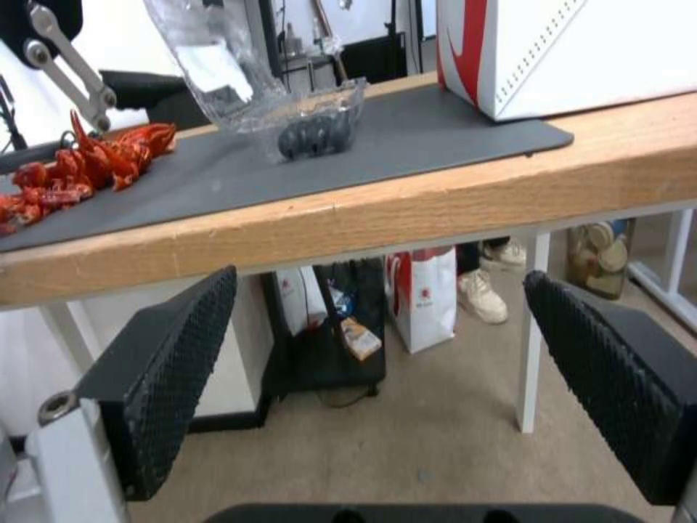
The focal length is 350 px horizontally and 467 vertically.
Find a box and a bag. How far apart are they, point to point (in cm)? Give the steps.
Box: at (523, 59), depth ≈ 24.6 cm
Bag: at (420, 277), depth ≈ 126.1 cm
Difference across the image ≈ 19.4 cm
Depth difference = 126.1 - 24.6 = 101.5 cm
Distance = √(difference across the image² + depth difference²) = √(19.4² + 101.5²) = 103.3 cm
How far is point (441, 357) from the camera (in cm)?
128.8
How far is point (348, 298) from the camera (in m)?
1.49
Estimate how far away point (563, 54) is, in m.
0.24
